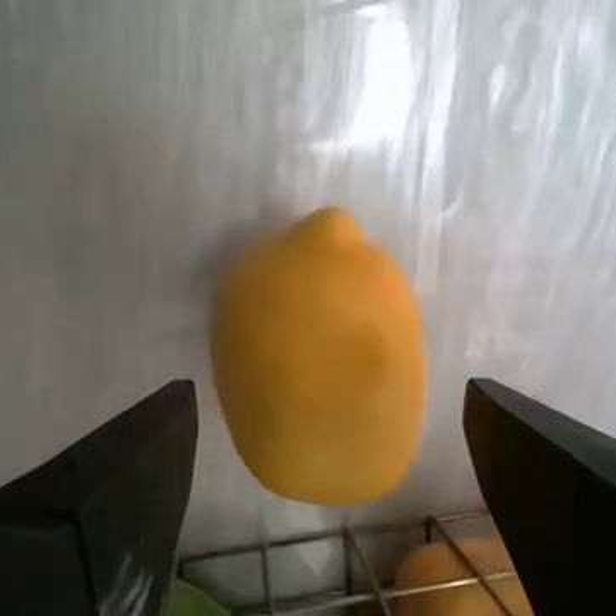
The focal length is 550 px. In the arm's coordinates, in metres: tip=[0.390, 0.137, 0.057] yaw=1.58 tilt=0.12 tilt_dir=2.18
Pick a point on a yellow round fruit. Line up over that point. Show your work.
Yellow round fruit: pixel (319, 332)
Spot straight below the gripper: (317, 370)
Error right in the image ≈ 0.001 m
Error up in the image ≈ 0.008 m
Image right, in the arm's axes = (cos(yaw), sin(yaw)) = (cos(1.58), sin(1.58)) = (-0.009, 1.000)
Image up, in the arm's axes = (-sin(yaw), cos(yaw)) = (-1.000, -0.009)
Move = error right × image right + error up × image up = 0.001 × (-0.009, 1.000) + 0.008 × (-1.000, -0.009) = (-0.008, 0.001) m
Target = tip + move = (0.390, 0.137) + (-0.008, 0.001) = (0.382, 0.138) m
Length of the move = √((-0.008)² + 0.001²) = 0.008 m
Lined up already (within 0.02 m)? 0.008 < 0.02, so yes
